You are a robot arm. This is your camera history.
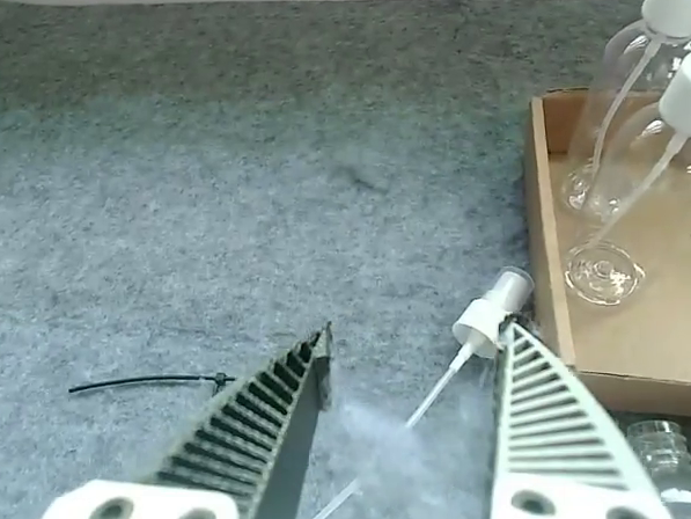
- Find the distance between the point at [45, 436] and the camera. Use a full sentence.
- The point at [45, 436] has a depth from the camera of 0.246 m.
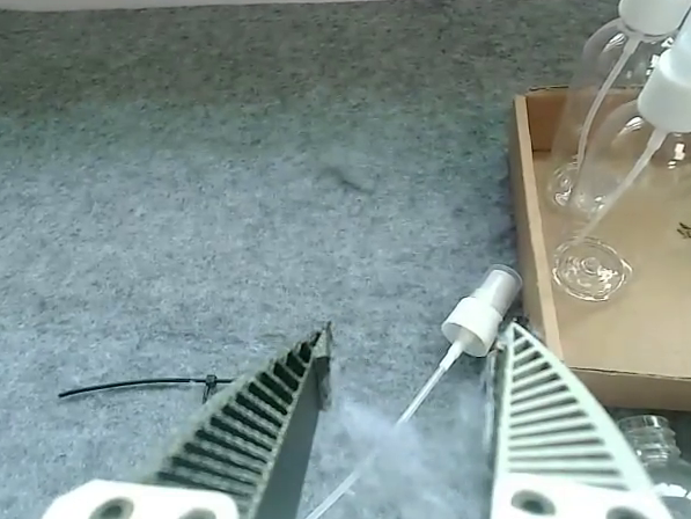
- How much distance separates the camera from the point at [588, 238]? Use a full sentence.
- The point at [588, 238] lies at roughly 0.267 m from the camera.
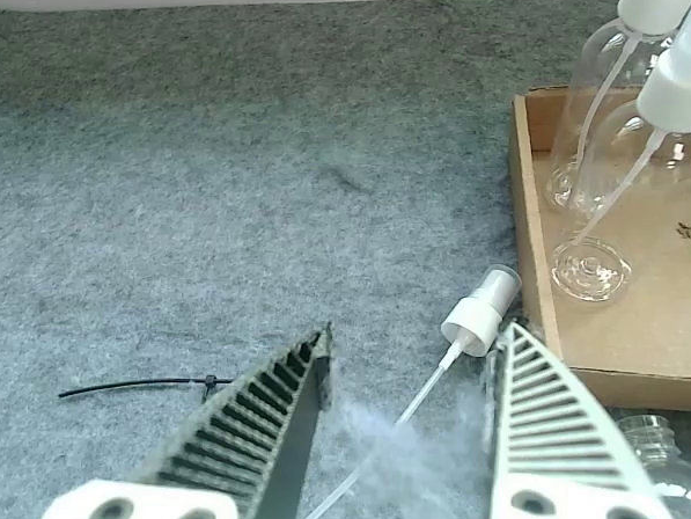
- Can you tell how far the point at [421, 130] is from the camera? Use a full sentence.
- Relative to the camera, the point at [421, 130] sits at a depth of 0.327 m.
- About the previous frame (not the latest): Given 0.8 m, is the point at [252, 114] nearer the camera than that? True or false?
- true
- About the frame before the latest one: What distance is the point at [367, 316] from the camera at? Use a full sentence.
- The camera's distance to the point at [367, 316] comes out to 0.260 m.
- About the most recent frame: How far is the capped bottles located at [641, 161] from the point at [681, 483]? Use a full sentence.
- The vector from the capped bottles located at [641, 161] to the point at [681, 483] has a length of 0.113 m.
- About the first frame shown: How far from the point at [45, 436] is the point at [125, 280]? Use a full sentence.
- The segment joining the point at [125, 280] and the point at [45, 436] has a length of 0.087 m.
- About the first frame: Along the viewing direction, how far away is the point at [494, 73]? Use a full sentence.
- The z-distance from the camera to the point at [494, 73] is 0.347 m.
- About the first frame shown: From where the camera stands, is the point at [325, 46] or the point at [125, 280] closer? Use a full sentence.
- When the point at [325, 46] and the point at [125, 280] are compared by distance to the camera, the closer is the point at [125, 280].
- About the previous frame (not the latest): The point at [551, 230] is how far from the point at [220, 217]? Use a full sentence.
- A straight line from the point at [220, 217] to the point at [551, 230] would be 0.184 m long.
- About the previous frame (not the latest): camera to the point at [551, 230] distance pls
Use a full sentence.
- The distance from the camera to the point at [551, 230] is 0.272 m.
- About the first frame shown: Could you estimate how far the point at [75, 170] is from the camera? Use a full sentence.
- Looking through the camera, the point at [75, 170] is about 0.345 m away.
